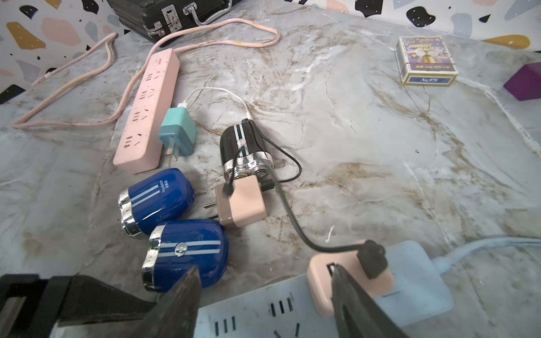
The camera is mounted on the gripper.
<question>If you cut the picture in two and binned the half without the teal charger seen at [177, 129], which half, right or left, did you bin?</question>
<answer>right</answer>
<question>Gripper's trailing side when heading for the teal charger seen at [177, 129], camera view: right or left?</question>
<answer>right</answer>
